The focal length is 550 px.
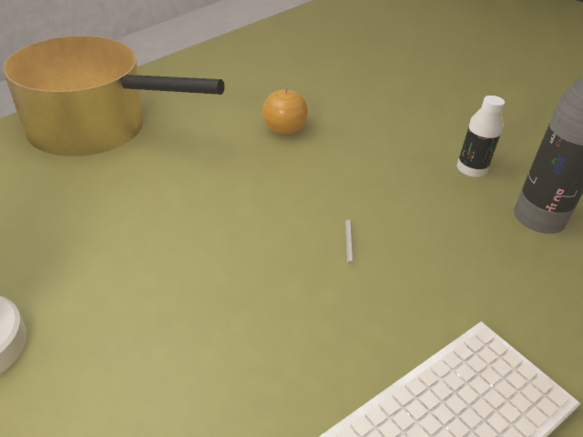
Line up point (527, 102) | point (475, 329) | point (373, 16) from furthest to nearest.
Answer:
point (373, 16) > point (527, 102) > point (475, 329)

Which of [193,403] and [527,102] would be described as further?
[527,102]

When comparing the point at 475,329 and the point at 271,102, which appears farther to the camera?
the point at 271,102

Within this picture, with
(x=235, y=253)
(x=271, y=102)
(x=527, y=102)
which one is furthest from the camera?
(x=527, y=102)

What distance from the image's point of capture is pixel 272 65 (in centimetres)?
115.8

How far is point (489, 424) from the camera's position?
21.53 inches

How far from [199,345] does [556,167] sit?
0.51 metres

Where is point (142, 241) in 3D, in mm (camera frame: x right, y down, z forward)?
(-200, 31, 738)

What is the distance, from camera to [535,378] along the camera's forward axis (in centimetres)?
59.2

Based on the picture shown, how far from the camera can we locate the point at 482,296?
27.42 inches

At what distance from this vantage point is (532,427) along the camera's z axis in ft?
1.79

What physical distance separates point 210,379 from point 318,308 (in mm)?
157

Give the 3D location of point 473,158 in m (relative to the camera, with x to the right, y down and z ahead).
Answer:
(0.288, -0.095, 0.873)

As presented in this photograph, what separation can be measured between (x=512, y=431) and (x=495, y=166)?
1.627 ft

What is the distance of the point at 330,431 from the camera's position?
0.53m

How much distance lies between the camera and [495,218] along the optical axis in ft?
2.67

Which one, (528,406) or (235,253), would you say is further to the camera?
(235,253)

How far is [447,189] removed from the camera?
0.86 meters

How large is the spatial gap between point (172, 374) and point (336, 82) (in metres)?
0.72

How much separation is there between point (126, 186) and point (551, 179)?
60.5cm

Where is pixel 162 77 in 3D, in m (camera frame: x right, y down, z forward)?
(-0.192, -0.210, 0.821)

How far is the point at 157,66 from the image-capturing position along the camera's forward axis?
3.696 feet

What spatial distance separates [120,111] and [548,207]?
25.78 inches
